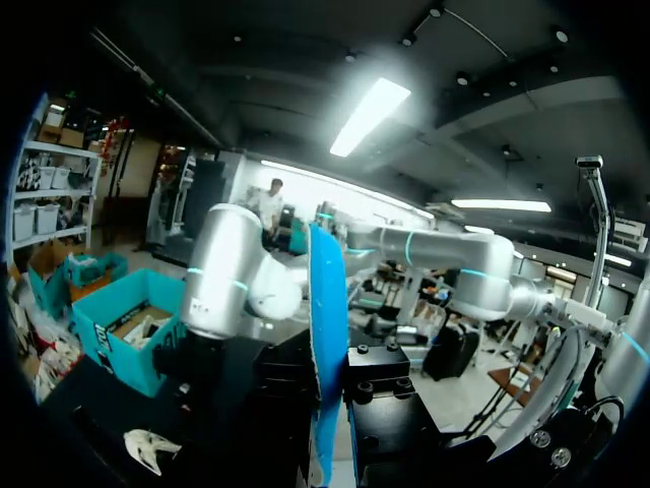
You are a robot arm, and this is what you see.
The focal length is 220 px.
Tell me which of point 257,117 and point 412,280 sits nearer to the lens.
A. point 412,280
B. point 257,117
A

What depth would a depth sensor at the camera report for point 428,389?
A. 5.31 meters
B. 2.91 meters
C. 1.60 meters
C

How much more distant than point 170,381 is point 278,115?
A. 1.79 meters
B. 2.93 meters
B

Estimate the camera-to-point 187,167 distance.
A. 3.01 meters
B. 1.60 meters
A

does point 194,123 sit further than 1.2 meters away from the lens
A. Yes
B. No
A

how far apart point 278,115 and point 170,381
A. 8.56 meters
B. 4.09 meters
B

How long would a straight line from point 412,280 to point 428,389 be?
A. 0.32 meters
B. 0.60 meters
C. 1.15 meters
C

